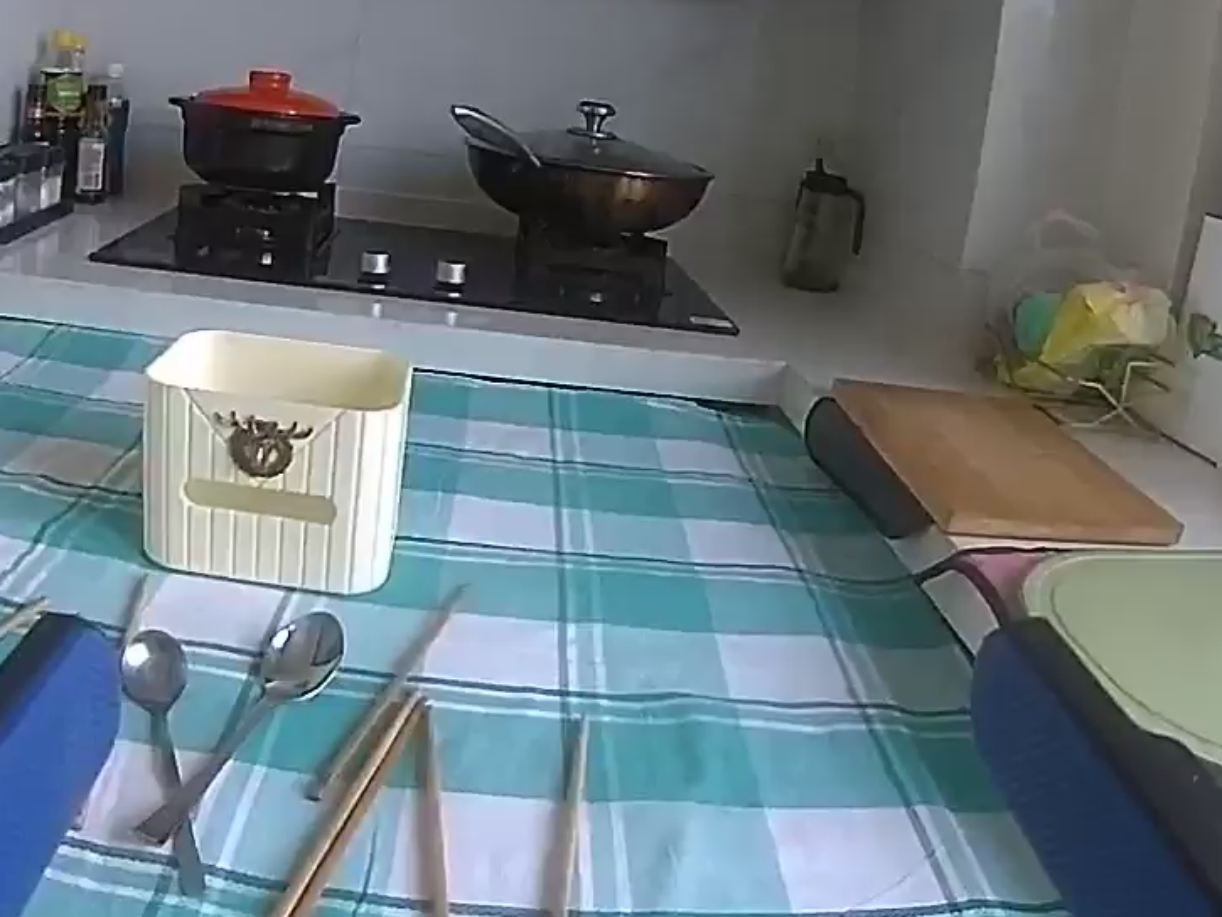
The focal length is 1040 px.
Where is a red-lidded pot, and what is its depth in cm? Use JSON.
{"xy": [265, 132], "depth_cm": 122.8}
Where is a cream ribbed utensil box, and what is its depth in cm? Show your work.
Pixel: (273, 444)
Edges: (143, 447), (401, 476)
Size in the image = √((401 − 143)² + (476 − 447)²) = 260 px
Actual size ≈ 16.1 cm
Depth = focal length × actual size ÷ size in the image = 1040 × 16.1 ÷ 260 = 64.4 cm
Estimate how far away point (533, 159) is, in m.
1.186
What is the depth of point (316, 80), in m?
1.553
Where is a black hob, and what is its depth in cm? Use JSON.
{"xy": [218, 231], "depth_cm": 125.0}
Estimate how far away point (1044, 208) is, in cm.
115.1
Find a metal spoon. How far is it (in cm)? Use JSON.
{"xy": [302, 658], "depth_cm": 52.9}
